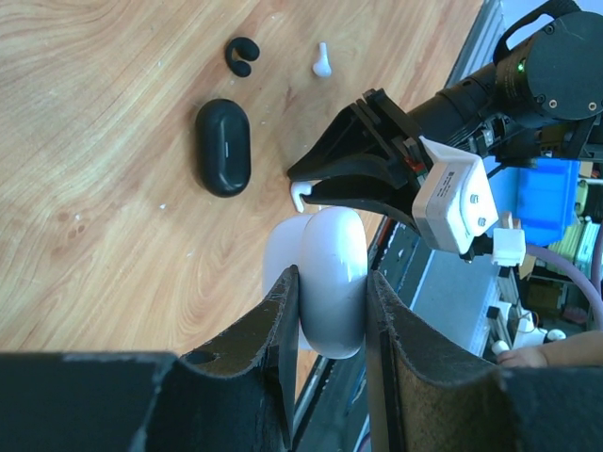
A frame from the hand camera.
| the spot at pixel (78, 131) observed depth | 233 mm. |
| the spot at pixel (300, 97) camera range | 359 mm. |
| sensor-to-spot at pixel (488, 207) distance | 234 mm. |
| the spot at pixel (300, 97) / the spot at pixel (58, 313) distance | 242 mm. |
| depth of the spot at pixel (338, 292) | 128 mm. |
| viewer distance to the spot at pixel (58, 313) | 237 mm. |
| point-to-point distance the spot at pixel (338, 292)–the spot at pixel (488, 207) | 149 mm. |
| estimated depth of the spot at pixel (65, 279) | 237 mm. |
